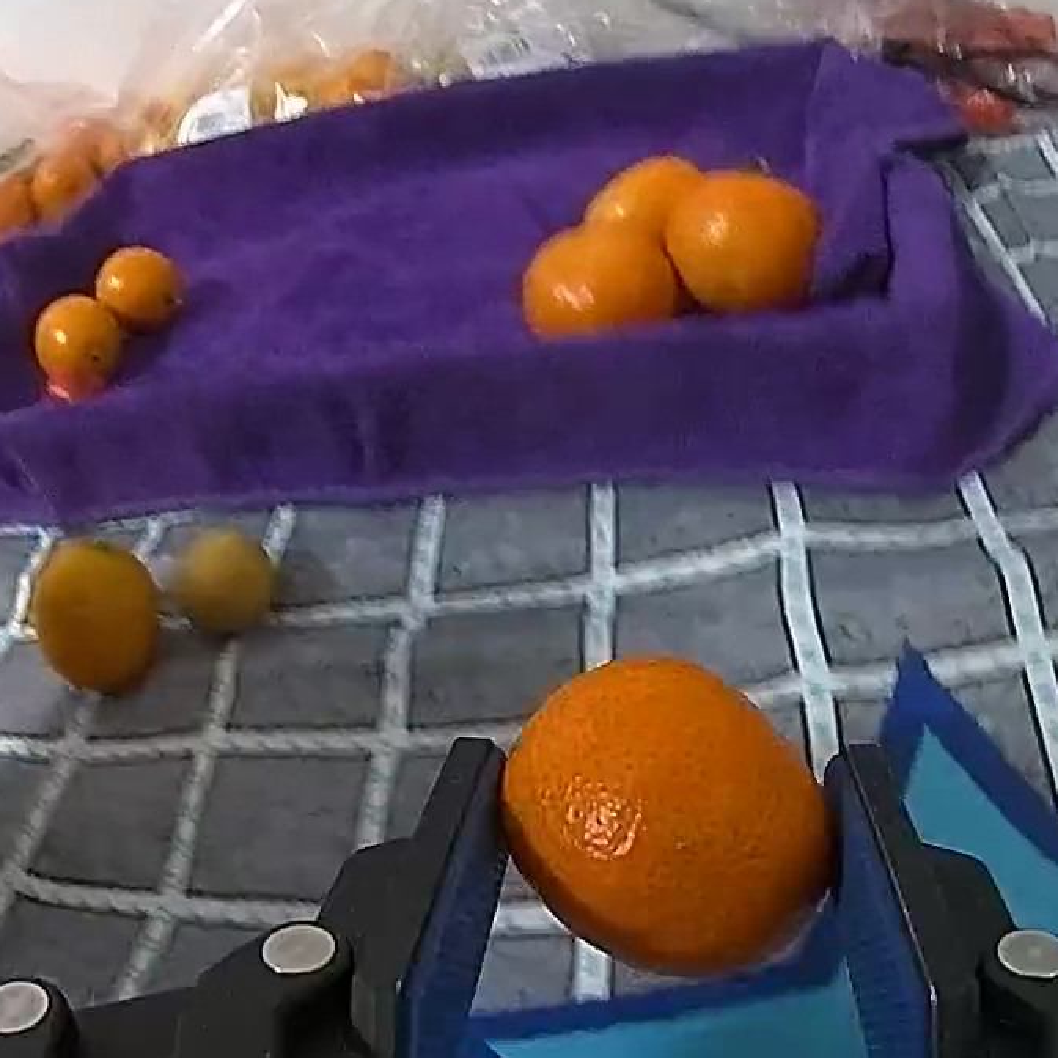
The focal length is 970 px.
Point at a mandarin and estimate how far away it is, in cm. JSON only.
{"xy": [590, 279], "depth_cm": 24.4}
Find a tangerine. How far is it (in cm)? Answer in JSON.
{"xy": [661, 818], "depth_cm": 9.9}
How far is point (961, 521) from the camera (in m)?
0.202
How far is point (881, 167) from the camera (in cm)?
25.6
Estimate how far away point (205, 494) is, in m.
0.239
